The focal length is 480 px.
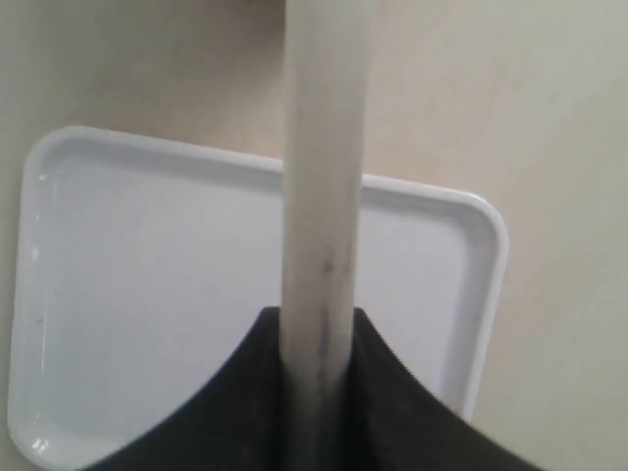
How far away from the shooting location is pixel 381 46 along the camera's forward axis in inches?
9.94

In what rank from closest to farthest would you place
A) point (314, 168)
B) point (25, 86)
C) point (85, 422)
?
point (314, 168) → point (25, 86) → point (85, 422)

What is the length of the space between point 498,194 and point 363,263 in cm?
8.4

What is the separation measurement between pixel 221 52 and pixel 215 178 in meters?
0.065

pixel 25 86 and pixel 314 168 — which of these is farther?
pixel 25 86

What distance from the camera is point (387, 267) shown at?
0.892 feet

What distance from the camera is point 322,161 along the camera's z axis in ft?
0.230

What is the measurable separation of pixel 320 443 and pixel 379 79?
0.206m

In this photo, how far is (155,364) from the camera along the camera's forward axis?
10.88 inches

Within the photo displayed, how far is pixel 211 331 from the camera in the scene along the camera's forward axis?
274 millimetres

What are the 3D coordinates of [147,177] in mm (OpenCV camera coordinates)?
(-88, -19, 258)

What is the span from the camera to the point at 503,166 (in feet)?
0.874

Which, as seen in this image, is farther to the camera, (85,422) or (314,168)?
(85,422)

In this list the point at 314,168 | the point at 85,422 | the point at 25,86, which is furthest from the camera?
the point at 85,422

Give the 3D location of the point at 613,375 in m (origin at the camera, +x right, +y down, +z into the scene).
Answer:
(0.179, 0.096, 0.290)

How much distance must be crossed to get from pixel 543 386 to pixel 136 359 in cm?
23.7

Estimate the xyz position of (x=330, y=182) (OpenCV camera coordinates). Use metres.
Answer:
(0.003, -0.005, 0.071)

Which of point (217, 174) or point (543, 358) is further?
point (543, 358)

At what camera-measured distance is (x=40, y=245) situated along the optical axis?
0.260 m

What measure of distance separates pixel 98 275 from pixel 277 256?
9.8 cm

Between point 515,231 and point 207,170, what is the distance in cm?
17.4

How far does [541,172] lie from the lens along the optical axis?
26.8 cm

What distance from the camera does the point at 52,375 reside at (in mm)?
274
